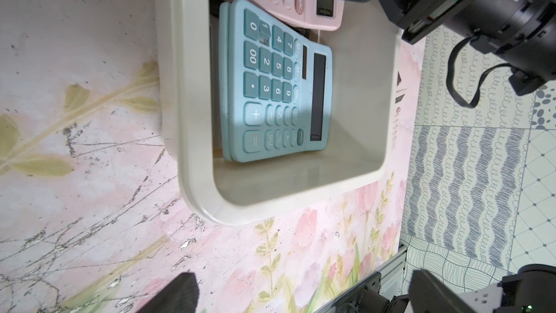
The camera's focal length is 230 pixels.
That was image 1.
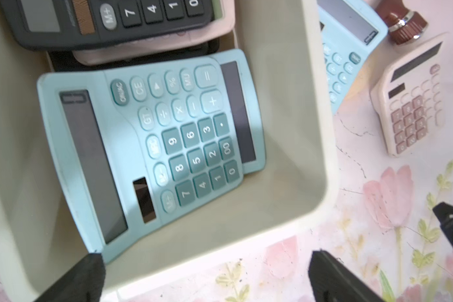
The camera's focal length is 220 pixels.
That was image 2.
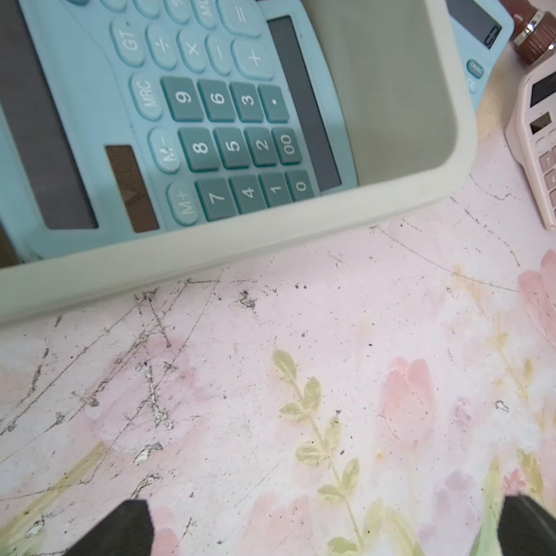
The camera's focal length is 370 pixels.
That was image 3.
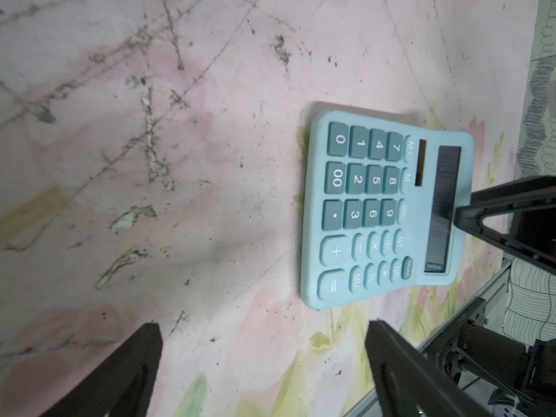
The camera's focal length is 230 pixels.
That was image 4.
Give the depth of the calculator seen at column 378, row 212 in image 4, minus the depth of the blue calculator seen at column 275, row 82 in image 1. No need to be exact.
-47 mm
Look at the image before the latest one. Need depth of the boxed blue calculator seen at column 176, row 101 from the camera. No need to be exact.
161 mm
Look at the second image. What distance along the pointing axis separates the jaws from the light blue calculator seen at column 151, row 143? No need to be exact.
89 mm
